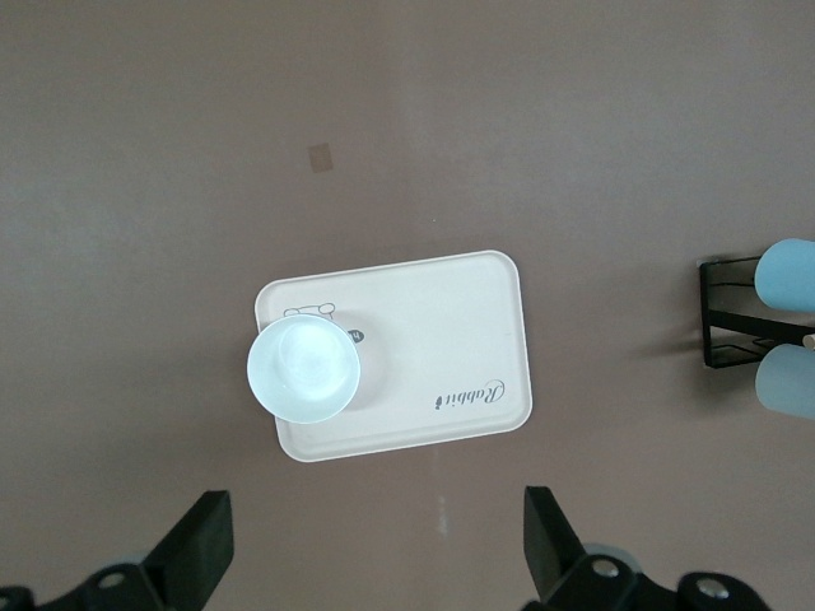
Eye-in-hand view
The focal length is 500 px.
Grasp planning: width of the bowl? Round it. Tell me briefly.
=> It measures about 0.12 m.
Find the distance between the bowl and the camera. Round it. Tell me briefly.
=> That's 0.57 m.
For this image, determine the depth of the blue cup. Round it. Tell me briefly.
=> That's 0.48 m.
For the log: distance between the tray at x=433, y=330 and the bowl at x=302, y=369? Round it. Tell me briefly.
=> I get 0.16 m.
